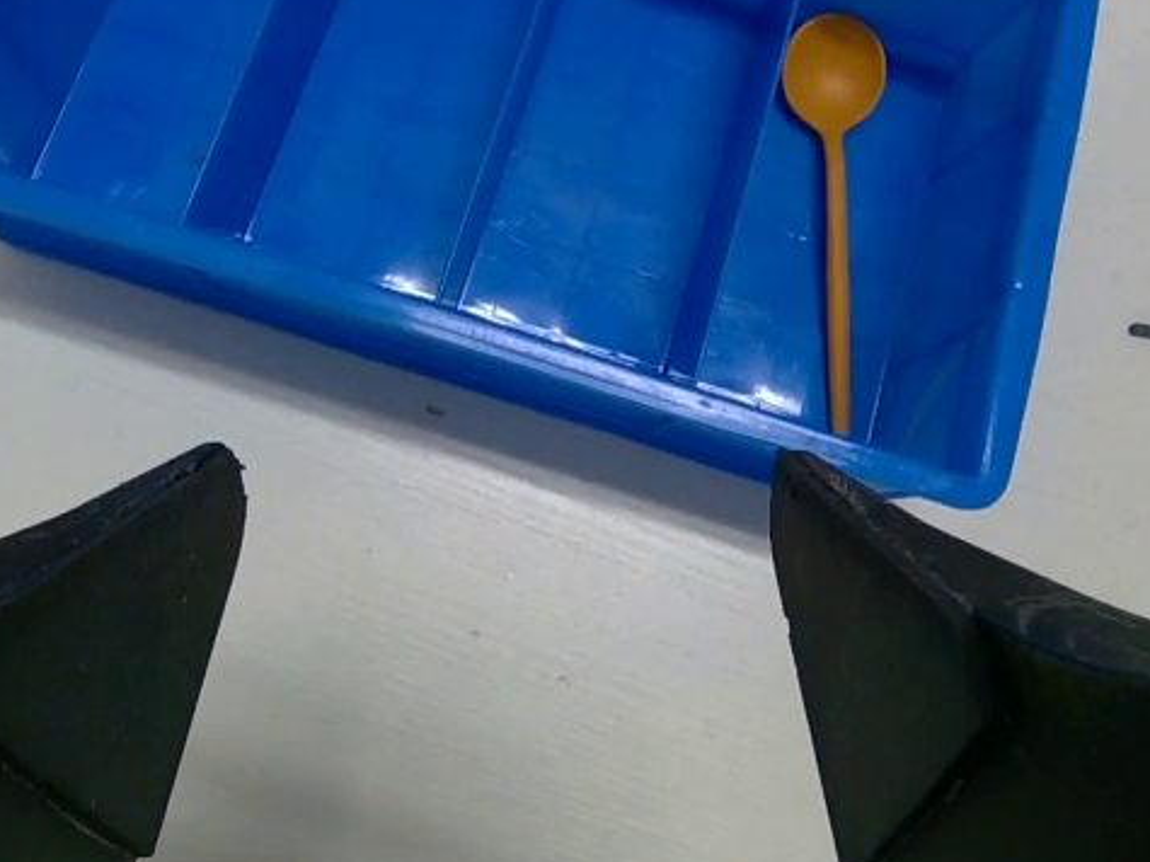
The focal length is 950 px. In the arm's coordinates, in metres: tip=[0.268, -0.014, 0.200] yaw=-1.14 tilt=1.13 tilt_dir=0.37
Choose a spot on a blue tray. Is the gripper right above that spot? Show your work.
Blue tray: pixel (388, 88)
Going straight down, the gripper lands at: (457, 538)
Gap right in the image ~ -0.030 m
Gap up in the image ~ 0.167 m
Image right, in the arm's axes = (cos(yaw), sin(yaw)) = (cos(-1.14), sin(-1.14)) = (0.418, -0.909)
Image up, in the arm's axes = (-sin(yaw), cos(yaw)) = (0.909, 0.418)
Move = gap right * image right + gap up * image up = -0.030 * (0.418, -0.909) + 0.167 * (0.909, 0.418) = (0.139, 0.097) m
New position = tip + move = (0.268, -0.014) + (0.139, 0.097) = (0.407, 0.083) m
Length of the move = sqrt(0.139**2 + 0.097**2) = 0.169 m
Lined up (within 0.02 m)? 0.169 >= 0.02, so no
